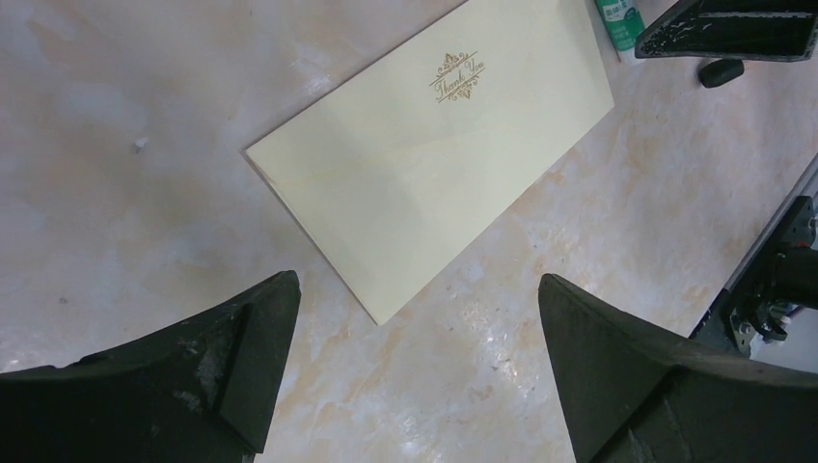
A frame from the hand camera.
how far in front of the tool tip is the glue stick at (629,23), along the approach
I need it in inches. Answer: Approx. 7 inches.
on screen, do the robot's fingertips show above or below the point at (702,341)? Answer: In the camera image, the robot's fingertips are above the point at (702,341).
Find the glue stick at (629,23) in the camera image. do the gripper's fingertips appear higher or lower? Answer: The gripper's fingertips are lower in the camera image.
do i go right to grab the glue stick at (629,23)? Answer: Yes.
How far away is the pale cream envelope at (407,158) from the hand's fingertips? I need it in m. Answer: About 0.08 metres straight-line.
